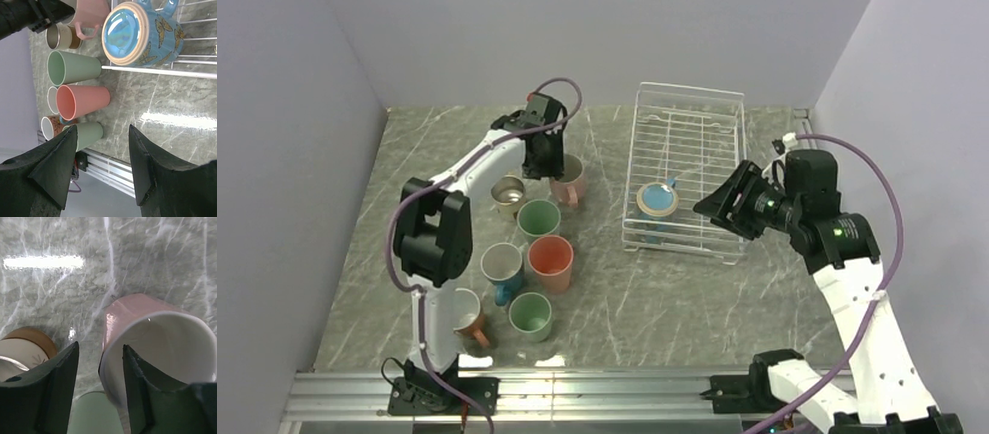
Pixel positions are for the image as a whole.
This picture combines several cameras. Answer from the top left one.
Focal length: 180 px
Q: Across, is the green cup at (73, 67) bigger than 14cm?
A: nope
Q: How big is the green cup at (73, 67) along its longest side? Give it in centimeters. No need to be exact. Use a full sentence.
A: The actual length of the green cup at (73, 67) is close to 14cm.
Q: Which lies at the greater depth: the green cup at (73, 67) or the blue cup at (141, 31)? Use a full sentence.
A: Comparing the blue cup at (141, 31) and the green cup at (73, 67), the more distant object is the green cup.
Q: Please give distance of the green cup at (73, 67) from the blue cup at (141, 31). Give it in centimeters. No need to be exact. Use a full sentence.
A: The segment joining the green cup at (73, 67) and the blue cup at (141, 31) has a length of 24cm.
